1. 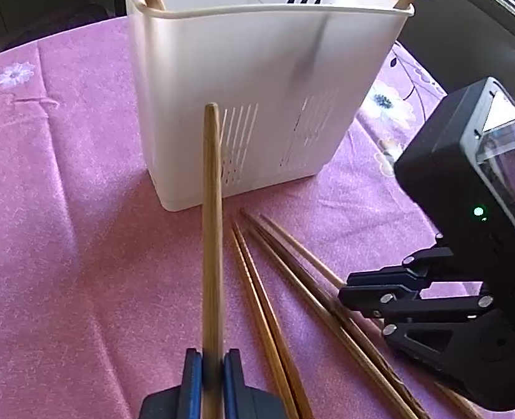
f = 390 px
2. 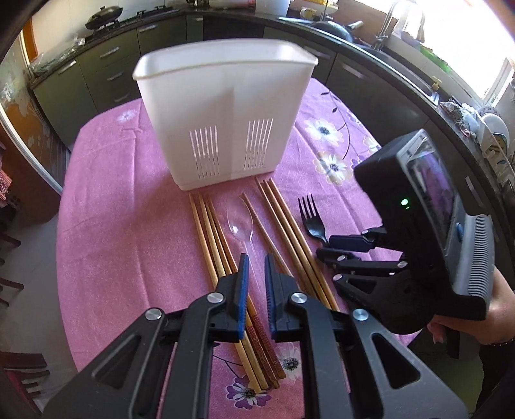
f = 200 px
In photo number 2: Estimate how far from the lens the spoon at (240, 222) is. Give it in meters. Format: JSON {"result_m": 0.225}
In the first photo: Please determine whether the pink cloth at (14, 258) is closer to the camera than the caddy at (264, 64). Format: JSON {"result": false}
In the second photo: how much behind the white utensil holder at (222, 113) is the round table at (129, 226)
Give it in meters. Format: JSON {"result_m": 0.061}
